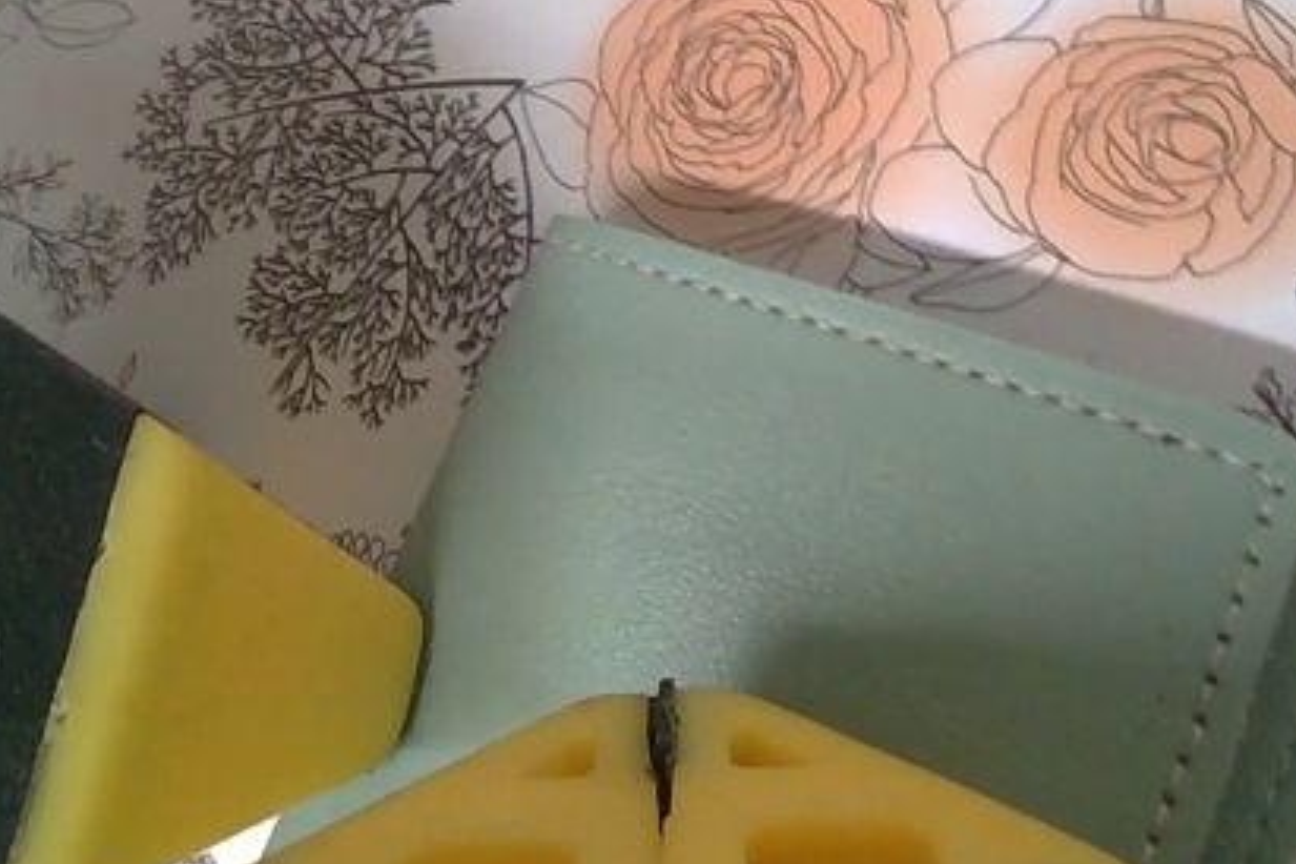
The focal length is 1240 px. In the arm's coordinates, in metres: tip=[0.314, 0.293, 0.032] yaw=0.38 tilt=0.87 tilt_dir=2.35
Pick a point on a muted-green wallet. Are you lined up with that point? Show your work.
Muted-green wallet: pixel (1020, 566)
Spot straight below the gripper: (761, 751)
Offset right in the image ≈ 0.027 m
Offset up in the image ≈ 0.014 m
Image right, in the arm's axes = (cos(yaw), sin(yaw)) = (cos(0.38), sin(0.38)) = (0.929, 0.371)
Image up, in the arm's axes = (-sin(yaw), cos(yaw)) = (-0.371, 0.929)
Move = offset right × image right + offset up × image up = 0.027 × (0.929, 0.371) + 0.014 × (-0.371, 0.929) = (0.020, 0.023) m
Goal = tip + move = (0.314, 0.293) + (0.020, 0.023) = (0.334, 0.316) m
Length of the move = √(0.020² + 0.023²) = 0.030 m
Lined up (within 0.02 m)? 0.030 ≥ 0.02, so no
